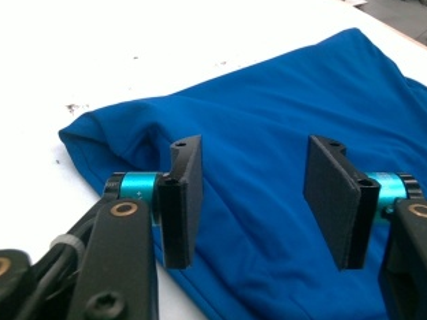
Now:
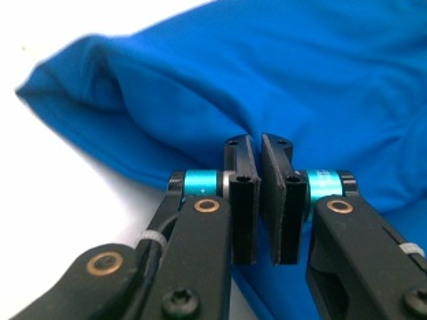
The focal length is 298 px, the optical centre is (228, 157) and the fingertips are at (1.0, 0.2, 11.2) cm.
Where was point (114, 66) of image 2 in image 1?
[158, 135]
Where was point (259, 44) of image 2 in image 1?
[275, 109]
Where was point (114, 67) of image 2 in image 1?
[158, 136]
